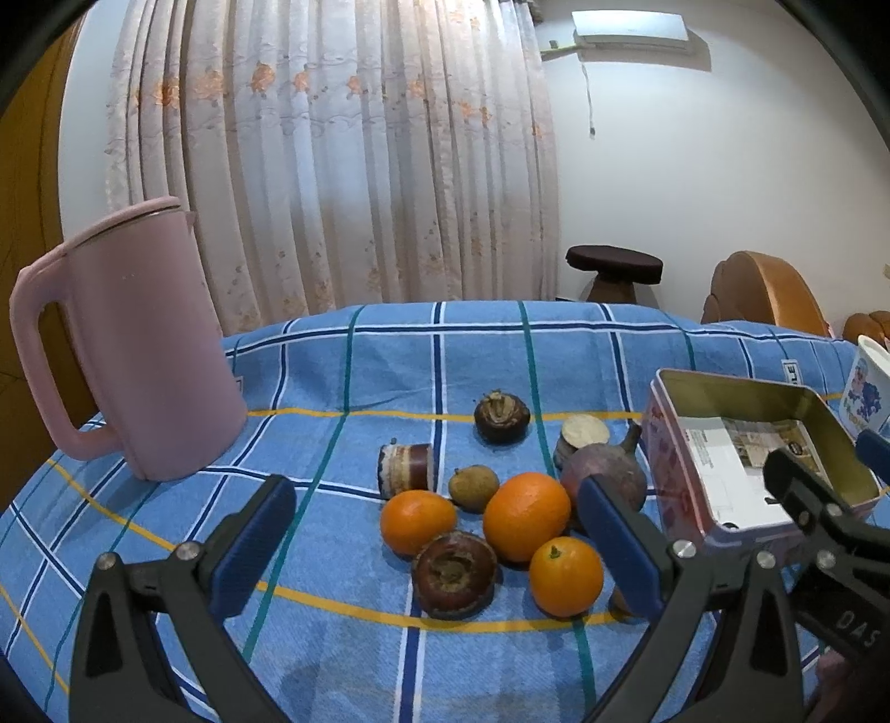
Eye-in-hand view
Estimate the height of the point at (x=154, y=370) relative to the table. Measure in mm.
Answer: 87
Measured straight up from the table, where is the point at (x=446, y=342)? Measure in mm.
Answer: 42
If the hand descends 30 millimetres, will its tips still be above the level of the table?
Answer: Yes.
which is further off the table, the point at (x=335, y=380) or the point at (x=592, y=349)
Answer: point at (x=592, y=349)
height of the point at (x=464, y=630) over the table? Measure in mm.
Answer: 0
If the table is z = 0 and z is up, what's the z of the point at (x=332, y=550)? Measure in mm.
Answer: 0
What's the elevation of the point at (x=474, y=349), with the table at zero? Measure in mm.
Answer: 37
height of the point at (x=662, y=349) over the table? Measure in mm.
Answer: 42
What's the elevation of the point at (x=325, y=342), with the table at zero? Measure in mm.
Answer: 43
